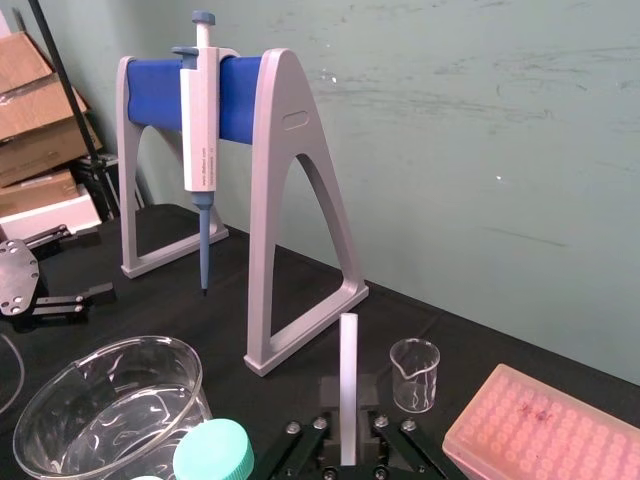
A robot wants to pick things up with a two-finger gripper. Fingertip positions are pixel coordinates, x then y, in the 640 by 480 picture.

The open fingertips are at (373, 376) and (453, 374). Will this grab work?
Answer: Yes

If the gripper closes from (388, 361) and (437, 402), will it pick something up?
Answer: Yes

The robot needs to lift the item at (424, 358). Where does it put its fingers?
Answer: [[377, 376], [451, 384]]

